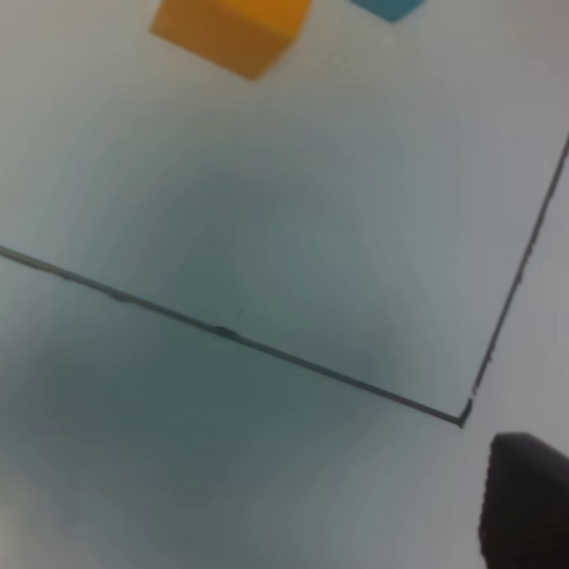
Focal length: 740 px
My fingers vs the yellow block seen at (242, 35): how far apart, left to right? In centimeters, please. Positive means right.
1.5
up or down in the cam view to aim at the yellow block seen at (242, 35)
up
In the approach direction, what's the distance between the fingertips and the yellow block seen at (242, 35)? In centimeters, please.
13.3
